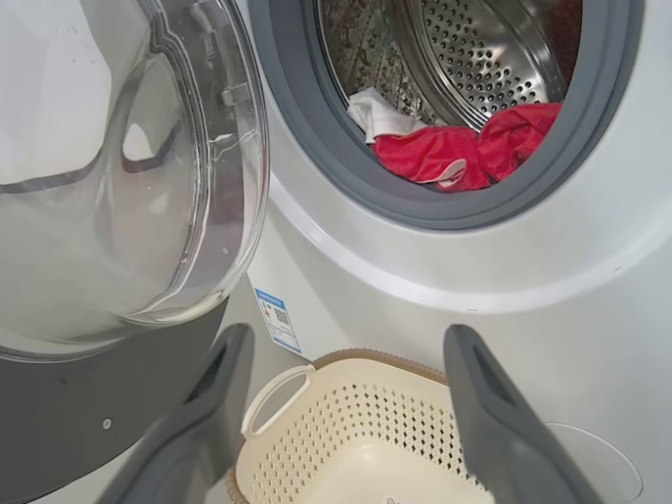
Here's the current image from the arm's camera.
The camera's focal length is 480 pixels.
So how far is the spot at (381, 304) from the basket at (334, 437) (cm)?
19.8 centimeters
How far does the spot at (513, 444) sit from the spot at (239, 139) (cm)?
32.7 centimeters
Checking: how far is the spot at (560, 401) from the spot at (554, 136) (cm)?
24.3 centimeters
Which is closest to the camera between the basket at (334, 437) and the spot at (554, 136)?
The spot at (554, 136)
